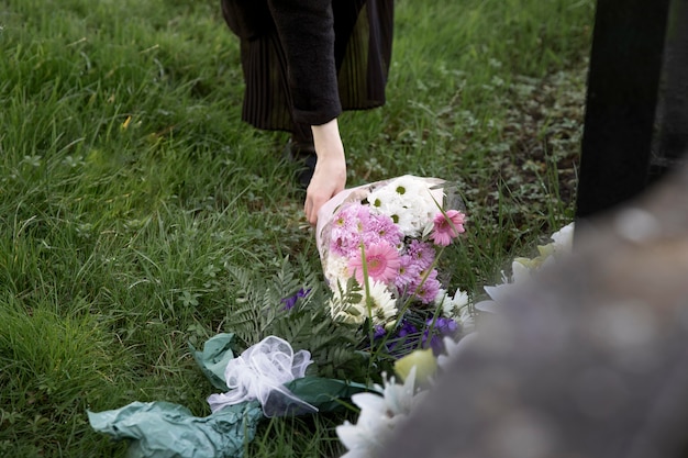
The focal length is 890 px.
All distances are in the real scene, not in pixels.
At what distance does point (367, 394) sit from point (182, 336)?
932mm

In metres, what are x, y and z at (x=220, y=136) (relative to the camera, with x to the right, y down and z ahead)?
(-0.44, -0.33, 3.18)

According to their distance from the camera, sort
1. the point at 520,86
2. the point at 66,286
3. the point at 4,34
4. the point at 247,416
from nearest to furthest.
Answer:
the point at 247,416
the point at 66,286
the point at 4,34
the point at 520,86

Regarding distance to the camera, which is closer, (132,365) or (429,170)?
(132,365)

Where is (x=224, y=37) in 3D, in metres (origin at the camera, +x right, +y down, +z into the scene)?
(-0.50, -0.81, 3.76)

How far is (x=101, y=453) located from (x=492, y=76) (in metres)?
2.78

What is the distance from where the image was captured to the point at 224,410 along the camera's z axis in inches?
71.6

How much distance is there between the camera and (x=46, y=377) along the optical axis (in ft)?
6.36

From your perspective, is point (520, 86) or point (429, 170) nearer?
point (429, 170)

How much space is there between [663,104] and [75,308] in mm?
1541

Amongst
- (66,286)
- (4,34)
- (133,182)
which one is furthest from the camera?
(4,34)

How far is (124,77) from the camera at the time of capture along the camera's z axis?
327cm

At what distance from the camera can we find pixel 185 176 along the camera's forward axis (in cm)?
288

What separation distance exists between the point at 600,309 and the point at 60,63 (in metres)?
2.85

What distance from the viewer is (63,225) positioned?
97.4 inches

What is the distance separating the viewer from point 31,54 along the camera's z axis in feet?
10.5

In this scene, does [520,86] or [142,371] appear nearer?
[142,371]

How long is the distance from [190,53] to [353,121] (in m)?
0.75

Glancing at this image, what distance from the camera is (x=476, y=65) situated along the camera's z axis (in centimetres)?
406

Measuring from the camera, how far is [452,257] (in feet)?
7.72

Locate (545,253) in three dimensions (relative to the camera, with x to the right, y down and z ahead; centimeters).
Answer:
(44, 5, 195)

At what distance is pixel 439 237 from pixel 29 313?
1017 millimetres

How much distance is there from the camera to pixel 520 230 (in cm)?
268
